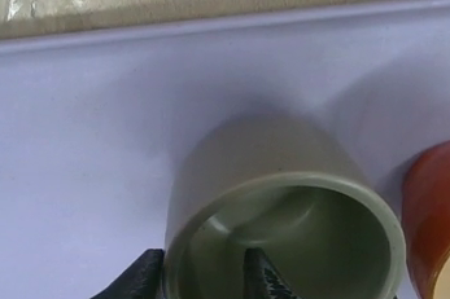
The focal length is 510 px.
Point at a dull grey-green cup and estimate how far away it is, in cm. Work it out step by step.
Location: (267, 183)
Opposite edges: (166, 252), (390, 210)
Apparent span = √((390 - 166)² + (252 - 210)²) = 228 px
True span ≈ 5.8 cm
Distance = focal length × true span / apparent span = 510 × 5.8 / 228 = 13.0 cm
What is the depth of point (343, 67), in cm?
16.5
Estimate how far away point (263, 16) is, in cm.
14.8
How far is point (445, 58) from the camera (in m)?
0.166
